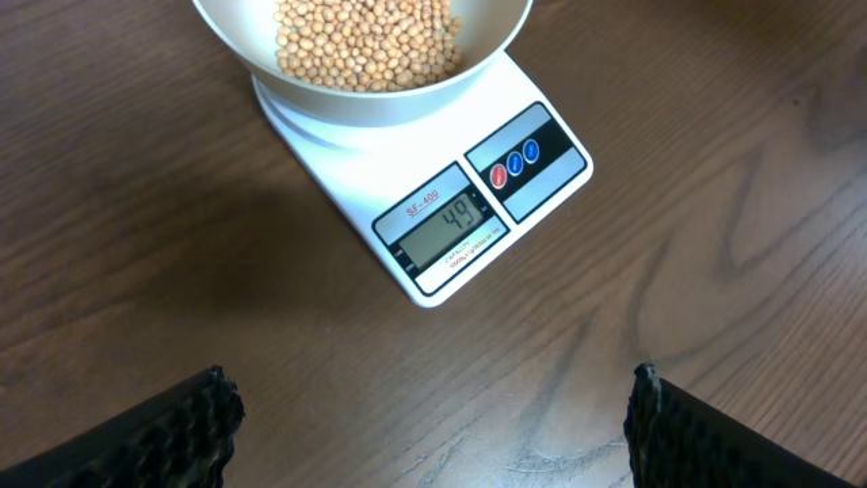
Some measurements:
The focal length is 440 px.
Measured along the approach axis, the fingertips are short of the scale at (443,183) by 18.8 cm.
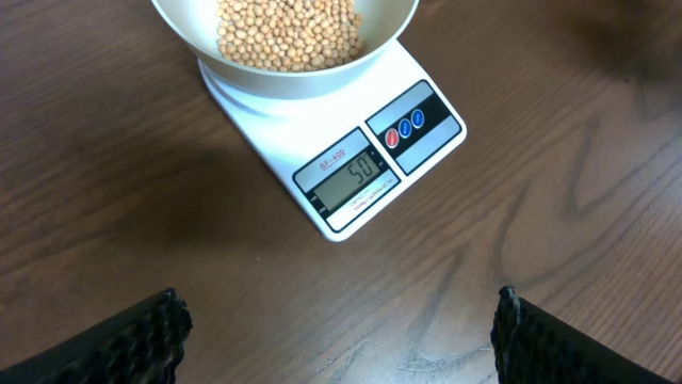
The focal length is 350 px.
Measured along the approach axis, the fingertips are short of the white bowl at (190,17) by 19.4 cm.
